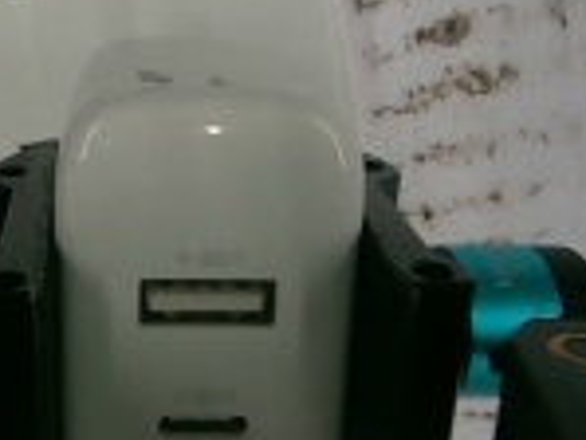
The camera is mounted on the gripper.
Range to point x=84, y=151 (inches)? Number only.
3.2

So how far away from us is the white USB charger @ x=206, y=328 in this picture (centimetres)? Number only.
8.9

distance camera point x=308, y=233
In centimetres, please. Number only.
8.9

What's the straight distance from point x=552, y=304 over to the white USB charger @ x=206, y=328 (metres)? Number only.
0.034

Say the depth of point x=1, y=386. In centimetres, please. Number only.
7.7

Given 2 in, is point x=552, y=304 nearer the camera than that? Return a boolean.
False

